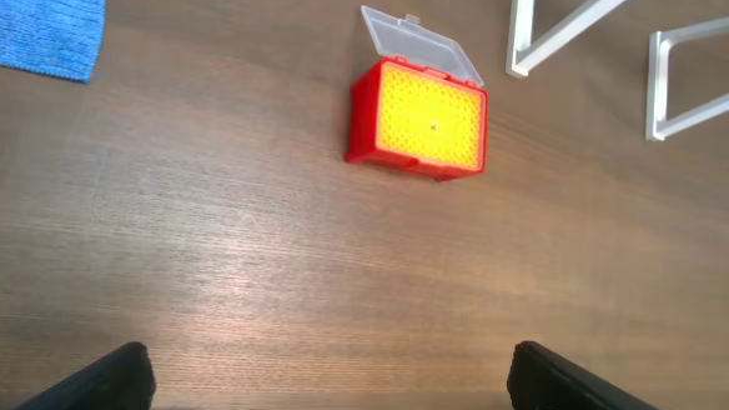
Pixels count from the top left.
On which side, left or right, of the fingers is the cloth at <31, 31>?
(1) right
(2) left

(2)

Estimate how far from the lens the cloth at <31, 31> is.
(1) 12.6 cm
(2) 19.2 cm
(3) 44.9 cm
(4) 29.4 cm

(4)

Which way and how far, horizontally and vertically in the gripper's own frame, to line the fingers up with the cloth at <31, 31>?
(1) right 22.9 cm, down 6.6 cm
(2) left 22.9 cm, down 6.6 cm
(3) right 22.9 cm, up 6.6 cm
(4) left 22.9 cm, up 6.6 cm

(4)

